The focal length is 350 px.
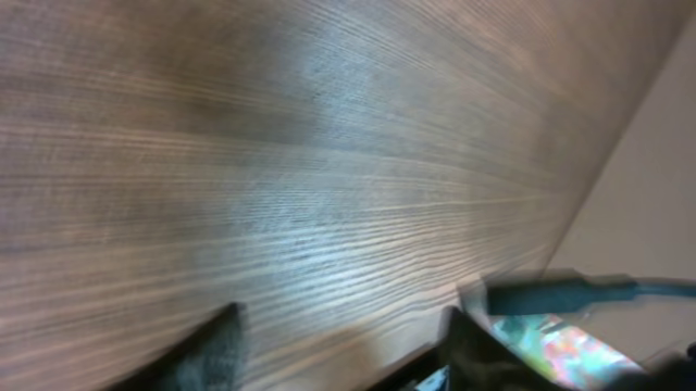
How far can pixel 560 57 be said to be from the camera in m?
0.317

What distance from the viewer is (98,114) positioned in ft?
0.365

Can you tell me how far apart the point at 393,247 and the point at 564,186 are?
0.403m

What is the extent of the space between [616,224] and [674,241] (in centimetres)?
8.8

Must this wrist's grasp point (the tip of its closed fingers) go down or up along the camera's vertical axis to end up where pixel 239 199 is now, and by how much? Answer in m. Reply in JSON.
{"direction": "up", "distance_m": 0.033}

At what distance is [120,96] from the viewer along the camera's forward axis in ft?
0.371

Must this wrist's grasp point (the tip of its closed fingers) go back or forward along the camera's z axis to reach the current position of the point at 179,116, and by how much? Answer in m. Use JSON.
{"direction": "forward", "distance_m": 0.033}

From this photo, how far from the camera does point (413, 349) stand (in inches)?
16.42

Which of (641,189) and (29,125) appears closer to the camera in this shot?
(29,125)

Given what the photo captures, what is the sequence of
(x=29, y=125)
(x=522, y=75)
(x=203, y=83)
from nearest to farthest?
(x=29, y=125) < (x=203, y=83) < (x=522, y=75)

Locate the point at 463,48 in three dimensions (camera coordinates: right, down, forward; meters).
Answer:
(0.072, -0.093, 0.219)

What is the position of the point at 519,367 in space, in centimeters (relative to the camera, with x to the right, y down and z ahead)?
(3.0, 3.0, 6.1)

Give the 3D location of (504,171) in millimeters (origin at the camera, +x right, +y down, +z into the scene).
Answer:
(155, -26, 351)

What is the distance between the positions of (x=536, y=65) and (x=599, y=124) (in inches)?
11.88

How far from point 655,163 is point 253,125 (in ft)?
2.533

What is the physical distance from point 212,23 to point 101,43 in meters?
0.035

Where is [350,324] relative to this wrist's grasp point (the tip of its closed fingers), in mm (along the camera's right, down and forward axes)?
(2, 70, 190)

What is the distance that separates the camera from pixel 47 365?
13.7 centimetres

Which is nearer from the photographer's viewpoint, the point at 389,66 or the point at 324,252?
the point at 389,66

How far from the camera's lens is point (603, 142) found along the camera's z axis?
0.575m

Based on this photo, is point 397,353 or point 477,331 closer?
point 477,331

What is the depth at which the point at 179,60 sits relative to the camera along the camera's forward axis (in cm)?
12.0

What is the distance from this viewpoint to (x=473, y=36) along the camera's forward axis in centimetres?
22.0

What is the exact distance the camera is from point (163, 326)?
165 mm

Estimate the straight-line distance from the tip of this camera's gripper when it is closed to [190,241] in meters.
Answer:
0.092

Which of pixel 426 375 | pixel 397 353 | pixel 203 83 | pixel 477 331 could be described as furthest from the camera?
pixel 426 375

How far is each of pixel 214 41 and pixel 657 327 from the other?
0.859m
